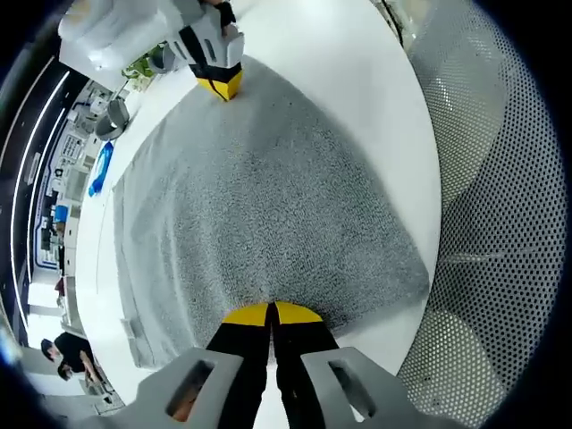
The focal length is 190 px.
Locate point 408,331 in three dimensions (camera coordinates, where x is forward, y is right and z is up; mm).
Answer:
(85, 84, -74)

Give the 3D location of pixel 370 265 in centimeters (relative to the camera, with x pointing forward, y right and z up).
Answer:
(10.4, 5.6, -3.0)

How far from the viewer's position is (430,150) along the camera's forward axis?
100 mm

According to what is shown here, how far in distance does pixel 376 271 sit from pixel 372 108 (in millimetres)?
126

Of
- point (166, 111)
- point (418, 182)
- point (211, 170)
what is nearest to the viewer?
point (418, 182)

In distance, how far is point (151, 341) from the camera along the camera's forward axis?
0.532 ft

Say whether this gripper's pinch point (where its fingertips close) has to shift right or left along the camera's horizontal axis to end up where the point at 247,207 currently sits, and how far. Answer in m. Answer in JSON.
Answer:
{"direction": "left", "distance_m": 0.022}

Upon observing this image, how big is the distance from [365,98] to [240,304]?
0.193 m

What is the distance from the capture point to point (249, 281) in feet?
0.414

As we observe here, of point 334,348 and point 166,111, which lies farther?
point 166,111

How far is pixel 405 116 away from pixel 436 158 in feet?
0.141

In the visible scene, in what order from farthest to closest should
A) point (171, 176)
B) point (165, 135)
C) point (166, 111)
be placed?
point (166, 111), point (165, 135), point (171, 176)

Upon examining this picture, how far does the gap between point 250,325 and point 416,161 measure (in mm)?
147

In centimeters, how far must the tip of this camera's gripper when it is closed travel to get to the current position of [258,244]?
3.5

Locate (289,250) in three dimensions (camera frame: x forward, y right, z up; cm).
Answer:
(12.1, 0.6, -2.1)

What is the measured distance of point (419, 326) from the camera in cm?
8.2

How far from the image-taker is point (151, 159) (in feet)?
0.759

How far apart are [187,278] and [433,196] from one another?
0.667ft

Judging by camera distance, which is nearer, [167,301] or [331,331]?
[331,331]

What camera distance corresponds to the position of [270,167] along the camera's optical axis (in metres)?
0.140

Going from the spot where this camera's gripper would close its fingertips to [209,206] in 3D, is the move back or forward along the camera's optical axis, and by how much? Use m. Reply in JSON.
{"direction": "forward", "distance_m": 0.033}

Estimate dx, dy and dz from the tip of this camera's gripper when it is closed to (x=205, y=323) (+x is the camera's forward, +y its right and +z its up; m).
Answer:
(0.002, -0.057, -0.035)

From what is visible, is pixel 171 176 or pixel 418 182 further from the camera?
pixel 171 176

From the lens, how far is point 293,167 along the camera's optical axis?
133 mm

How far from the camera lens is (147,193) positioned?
0.212 metres

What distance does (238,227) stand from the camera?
0.464 feet

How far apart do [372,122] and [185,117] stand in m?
0.239
